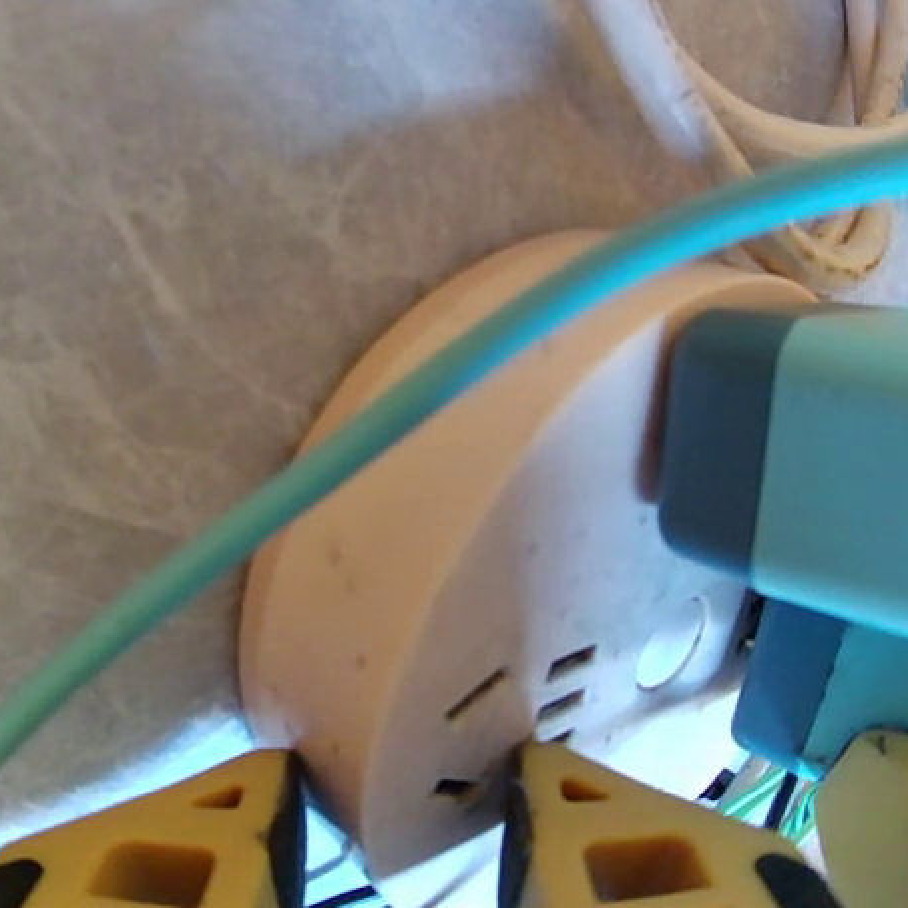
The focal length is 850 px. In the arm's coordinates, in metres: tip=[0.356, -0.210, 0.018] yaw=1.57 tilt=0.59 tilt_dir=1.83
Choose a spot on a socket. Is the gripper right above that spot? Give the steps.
Socket: at (484, 594)
Where the gripper would land: (403, 762)
Gap right in the image ≈ 0.004 m
Gap up in the image ≈ 0.029 m
Image right, in the arm's axes = (cos(yaw), sin(yaw)) = (cos(1.57), sin(1.57)) = (0.001, 1.000)
Image up, in the arm's axes = (-sin(yaw), cos(yaw)) = (-1.000, 0.001)
Move = gap right × image right + gap up × image up = 0.004 × (0.001, 1.000) + 0.029 × (-1.000, 0.001) = (-0.029, 0.004) m
Target = tip + move = (0.356, -0.210) + (-0.029, 0.004) = (0.327, -0.206) m
Length of the move = √((-0.029)² + 0.004²) = 0.029 m
Lined up (within 0.02 m)? 0.029 ≥ 0.02, so no
